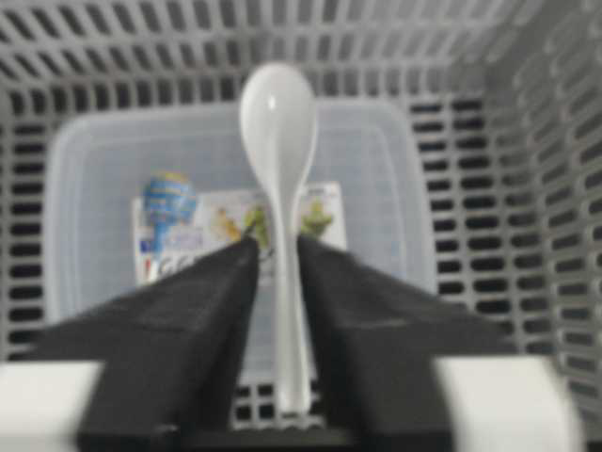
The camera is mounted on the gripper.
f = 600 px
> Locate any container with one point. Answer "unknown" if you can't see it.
(x=95, y=187)
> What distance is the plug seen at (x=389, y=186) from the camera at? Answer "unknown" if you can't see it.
unknown
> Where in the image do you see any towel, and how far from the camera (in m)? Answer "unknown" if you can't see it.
unknown
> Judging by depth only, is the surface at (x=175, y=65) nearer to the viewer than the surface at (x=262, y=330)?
no
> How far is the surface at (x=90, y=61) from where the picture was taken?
0.405 m
